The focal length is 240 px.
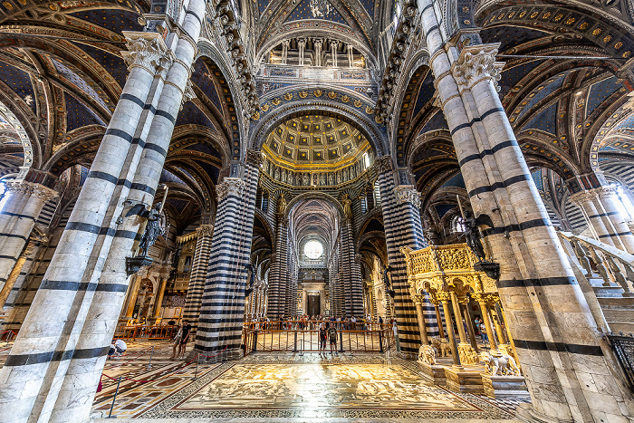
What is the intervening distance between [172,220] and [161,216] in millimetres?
22174

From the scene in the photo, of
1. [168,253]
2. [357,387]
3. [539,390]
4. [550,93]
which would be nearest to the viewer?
[539,390]

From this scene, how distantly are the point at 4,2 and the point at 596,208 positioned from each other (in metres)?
24.8

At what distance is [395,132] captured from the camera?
39.7 ft

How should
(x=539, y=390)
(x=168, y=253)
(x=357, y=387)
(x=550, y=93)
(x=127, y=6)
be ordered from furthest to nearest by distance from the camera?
(x=168, y=253), (x=550, y=93), (x=127, y=6), (x=357, y=387), (x=539, y=390)

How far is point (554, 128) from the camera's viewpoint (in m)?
12.8

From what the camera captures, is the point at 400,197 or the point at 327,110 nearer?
the point at 400,197

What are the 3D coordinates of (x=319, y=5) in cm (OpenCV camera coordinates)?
(15, -1326, 1547)

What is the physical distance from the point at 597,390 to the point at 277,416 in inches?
173

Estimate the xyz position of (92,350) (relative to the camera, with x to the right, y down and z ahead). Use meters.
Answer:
(-3.15, 1.95, 3.37)

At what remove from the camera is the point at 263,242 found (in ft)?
81.7

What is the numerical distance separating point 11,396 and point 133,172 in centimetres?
325

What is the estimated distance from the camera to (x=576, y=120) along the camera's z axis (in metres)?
12.2

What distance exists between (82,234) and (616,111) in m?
19.9

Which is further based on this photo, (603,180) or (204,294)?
(603,180)

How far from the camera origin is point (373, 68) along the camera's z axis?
15.4 metres

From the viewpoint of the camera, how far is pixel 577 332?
333 centimetres

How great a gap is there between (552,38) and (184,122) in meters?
15.7

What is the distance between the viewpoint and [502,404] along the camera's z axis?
4422 millimetres

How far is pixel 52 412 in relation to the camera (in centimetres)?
301

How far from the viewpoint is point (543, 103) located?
11555 millimetres

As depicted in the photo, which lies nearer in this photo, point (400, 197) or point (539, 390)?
point (539, 390)

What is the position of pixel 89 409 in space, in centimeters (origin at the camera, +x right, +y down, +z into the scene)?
(-309, 269, 325)
